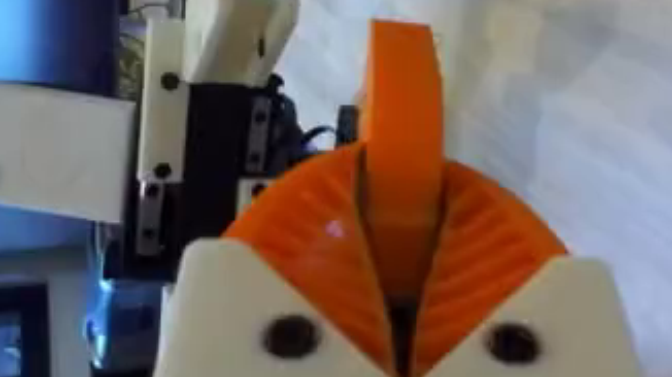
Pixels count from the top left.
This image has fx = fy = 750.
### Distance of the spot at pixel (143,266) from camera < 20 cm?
Nope

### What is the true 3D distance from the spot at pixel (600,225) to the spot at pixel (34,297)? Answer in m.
~4.04 m

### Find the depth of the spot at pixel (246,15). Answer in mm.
~303 mm

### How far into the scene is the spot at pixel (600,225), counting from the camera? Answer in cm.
~34 cm

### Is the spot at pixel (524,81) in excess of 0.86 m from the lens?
Nope

